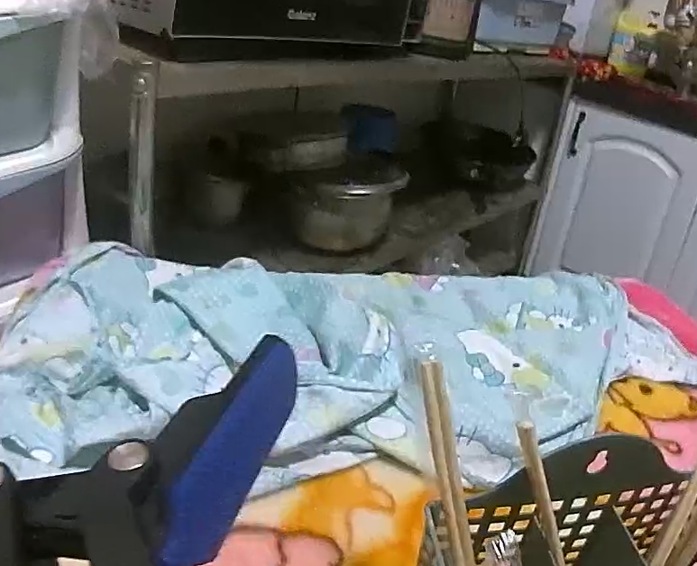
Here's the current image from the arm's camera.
depth of the light blue patterned cloth @ [316, 354] (cm): 45.8
far object point [254, 79] vs point [473, 68]: point [473, 68]
depth order point [670, 483] vs point [426, 106] - farther: point [426, 106]
shallower of point [557, 452] and point [603, 343]: point [557, 452]
range to point [536, 541] (cm): 26.7
true distance the light blue patterned cloth @ [316, 354] to point [426, 106] (cm): 125.2
